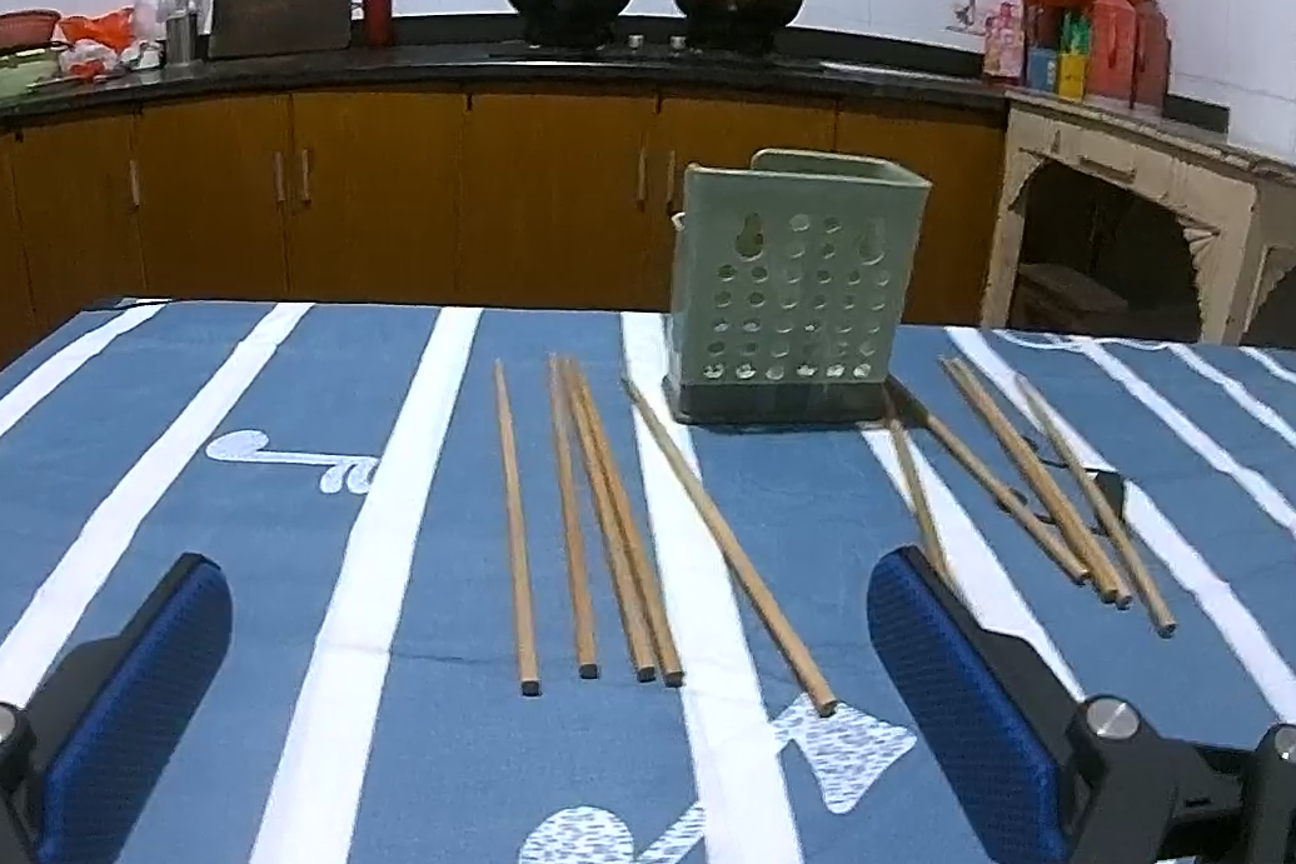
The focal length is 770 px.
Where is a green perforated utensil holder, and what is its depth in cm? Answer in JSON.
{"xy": [796, 246], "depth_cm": 37.7}
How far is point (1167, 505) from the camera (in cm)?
32.5
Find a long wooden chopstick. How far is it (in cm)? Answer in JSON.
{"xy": [559, 404], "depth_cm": 43.2}
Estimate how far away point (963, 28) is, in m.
1.854
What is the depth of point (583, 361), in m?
0.486
